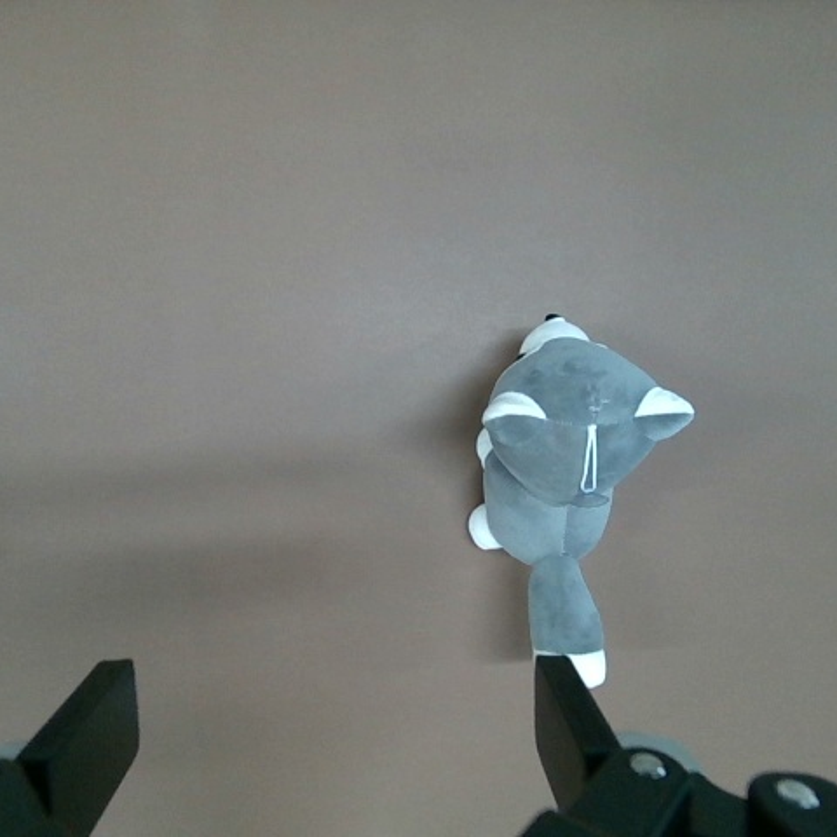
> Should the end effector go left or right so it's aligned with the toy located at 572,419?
Right
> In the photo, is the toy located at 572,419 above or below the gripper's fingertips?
Above
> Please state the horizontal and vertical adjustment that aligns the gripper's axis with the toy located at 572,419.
13.9 cm to the right, 2.9 cm up
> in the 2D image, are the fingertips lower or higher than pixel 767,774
Higher
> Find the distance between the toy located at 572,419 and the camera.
44.1 cm
